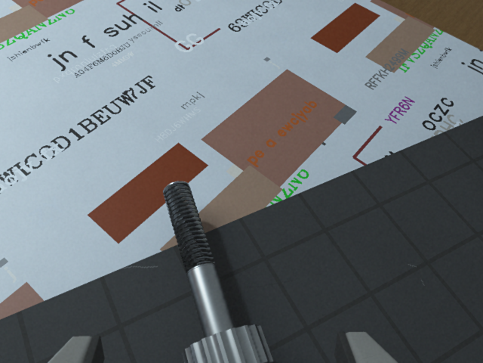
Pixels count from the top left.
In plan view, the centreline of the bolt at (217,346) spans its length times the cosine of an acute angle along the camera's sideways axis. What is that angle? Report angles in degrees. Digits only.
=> 71
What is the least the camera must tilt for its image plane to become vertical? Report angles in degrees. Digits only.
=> 55
